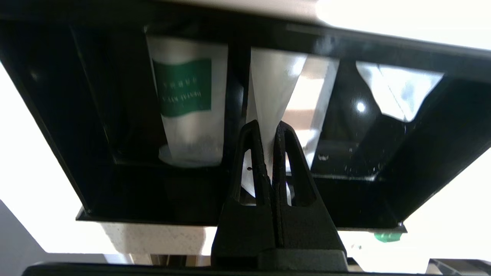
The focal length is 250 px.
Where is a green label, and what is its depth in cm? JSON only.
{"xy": [183, 79], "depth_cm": 11.1}
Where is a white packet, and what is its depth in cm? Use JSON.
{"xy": [188, 61], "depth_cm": 10.6}
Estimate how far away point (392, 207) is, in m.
0.175
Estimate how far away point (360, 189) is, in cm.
18.7
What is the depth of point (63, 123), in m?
0.112
